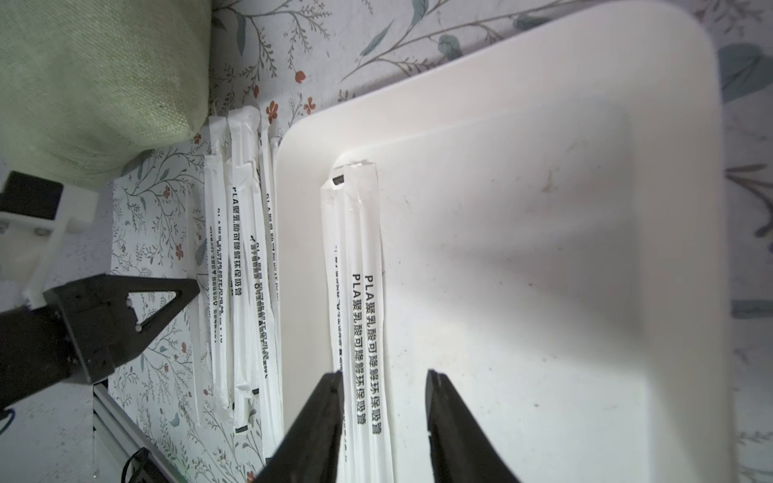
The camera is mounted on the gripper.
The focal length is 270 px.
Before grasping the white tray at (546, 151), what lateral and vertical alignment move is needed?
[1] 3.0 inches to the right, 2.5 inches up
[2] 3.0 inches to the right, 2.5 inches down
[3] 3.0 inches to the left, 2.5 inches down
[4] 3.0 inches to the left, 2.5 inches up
[1] 3.0 inches to the right, 2.5 inches up
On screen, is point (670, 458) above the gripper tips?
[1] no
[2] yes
[1] no
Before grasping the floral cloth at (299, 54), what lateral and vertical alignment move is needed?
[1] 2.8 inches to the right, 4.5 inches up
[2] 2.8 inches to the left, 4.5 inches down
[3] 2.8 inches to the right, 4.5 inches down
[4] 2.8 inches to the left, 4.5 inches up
[4] 2.8 inches to the left, 4.5 inches up
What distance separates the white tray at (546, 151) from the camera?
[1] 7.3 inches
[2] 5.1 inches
[2] 5.1 inches
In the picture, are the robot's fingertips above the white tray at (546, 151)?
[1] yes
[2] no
[2] no
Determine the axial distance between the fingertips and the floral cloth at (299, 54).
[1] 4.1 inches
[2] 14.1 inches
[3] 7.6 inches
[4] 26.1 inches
[3] 7.6 inches
